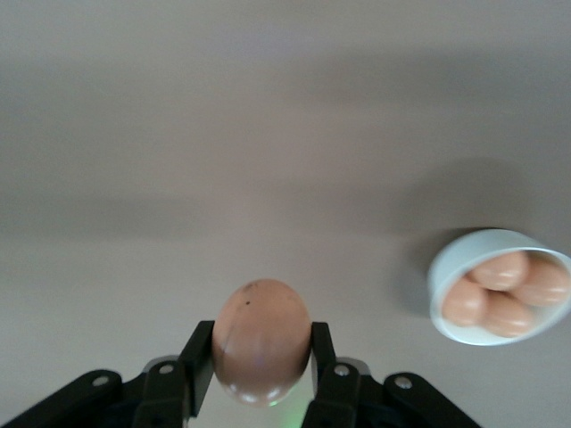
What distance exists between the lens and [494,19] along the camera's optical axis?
0.757 feet

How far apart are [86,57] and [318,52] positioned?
0.164 meters

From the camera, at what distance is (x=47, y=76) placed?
249 mm

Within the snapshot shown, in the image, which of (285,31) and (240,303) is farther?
(285,31)

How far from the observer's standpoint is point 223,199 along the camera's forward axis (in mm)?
301

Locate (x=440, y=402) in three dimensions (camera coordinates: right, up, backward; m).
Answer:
(0.044, -0.054, -0.098)

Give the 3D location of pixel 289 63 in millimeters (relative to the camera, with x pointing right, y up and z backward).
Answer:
(1, 108, -245)

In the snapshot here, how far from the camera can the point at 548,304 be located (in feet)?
0.965

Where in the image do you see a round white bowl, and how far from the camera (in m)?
(457,259), 0.302 m

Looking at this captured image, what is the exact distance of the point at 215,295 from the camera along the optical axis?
35.9 centimetres

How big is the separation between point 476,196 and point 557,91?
0.095 meters

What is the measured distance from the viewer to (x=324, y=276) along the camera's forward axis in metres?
0.346

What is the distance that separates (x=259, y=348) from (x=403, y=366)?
35.0cm

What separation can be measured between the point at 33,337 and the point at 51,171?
22.7cm

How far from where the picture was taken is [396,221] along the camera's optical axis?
0.313 metres

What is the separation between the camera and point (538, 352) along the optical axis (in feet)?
1.334

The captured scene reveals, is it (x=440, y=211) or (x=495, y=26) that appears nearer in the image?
(x=495, y=26)

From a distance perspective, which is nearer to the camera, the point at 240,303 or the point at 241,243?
the point at 240,303

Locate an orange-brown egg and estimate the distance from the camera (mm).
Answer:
(260, 316), 142 mm
